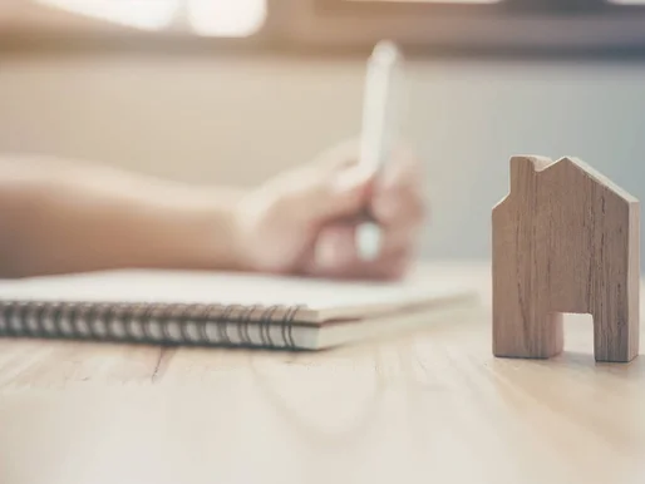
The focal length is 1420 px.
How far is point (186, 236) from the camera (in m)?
0.916
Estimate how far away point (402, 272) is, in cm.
83.0
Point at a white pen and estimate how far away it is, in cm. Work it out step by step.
Location: (378, 131)
Edges: (365, 258), (385, 40)
Size in the image = sqrt((385 - 365)^2 + (258 - 40)^2) = 219 px
True size: about 12.5 cm
Distance = focal length * true size / size in the image = 1420 * 12.5 / 219 = 81.1 cm
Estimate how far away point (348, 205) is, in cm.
78.9
